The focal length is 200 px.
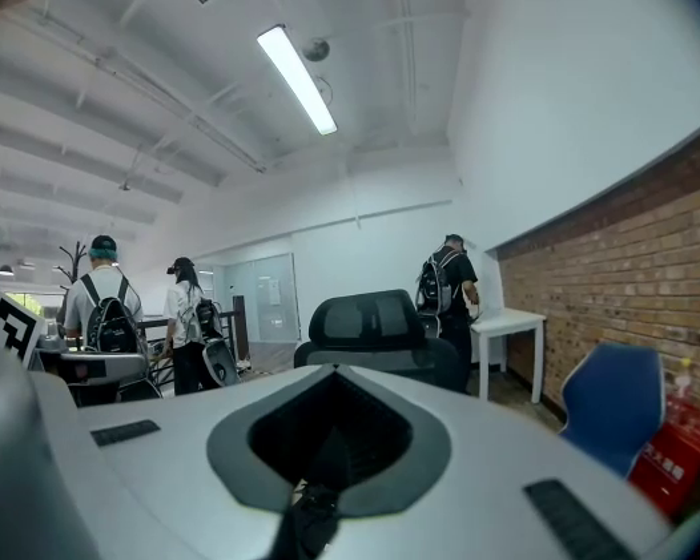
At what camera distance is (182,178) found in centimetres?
290.3

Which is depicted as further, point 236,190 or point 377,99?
point 236,190

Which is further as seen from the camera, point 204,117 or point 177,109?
point 204,117

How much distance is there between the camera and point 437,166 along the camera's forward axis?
7.381 ft

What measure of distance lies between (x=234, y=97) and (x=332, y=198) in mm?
1726

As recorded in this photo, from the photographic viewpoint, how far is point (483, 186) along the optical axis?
1.661 m

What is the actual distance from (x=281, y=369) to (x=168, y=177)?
163.16 inches

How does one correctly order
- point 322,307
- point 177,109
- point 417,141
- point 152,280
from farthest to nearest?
point 152,280, point 417,141, point 177,109, point 322,307

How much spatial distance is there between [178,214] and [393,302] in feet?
17.011

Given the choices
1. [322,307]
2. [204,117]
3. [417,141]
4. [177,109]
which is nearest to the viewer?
[322,307]

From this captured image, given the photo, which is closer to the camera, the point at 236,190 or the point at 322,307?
the point at 322,307

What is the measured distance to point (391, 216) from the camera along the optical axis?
240.8 centimetres

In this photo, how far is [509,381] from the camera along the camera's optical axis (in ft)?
5.400

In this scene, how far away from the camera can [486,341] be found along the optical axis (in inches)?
52.60

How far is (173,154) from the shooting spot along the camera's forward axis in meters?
2.029

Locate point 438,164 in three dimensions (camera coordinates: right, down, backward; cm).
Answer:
(114.3, -145.2, -224.6)

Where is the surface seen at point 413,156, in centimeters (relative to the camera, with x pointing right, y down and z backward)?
(84.6, -159.9, -232.6)

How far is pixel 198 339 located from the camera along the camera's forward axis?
1.409 metres

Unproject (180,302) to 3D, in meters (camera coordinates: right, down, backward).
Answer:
(-1.404, 0.203, -1.354)

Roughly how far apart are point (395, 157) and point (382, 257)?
135.2 cm

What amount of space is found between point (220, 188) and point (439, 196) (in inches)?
147.20

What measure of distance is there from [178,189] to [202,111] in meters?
2.651

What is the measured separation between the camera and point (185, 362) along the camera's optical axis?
4.378 feet
